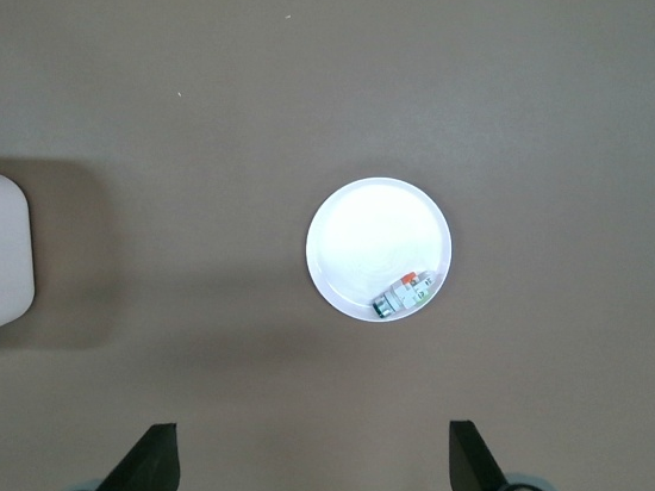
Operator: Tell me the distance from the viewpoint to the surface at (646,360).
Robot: Roughly 590 mm.
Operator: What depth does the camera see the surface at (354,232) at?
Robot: Roughly 598 mm.
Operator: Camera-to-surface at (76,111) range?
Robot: Roughly 609 mm.
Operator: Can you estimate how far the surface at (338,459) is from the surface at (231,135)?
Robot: Roughly 464 mm.
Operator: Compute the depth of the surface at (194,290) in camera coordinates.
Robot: Roughly 623 mm.
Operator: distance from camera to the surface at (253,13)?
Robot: Roughly 580 mm.
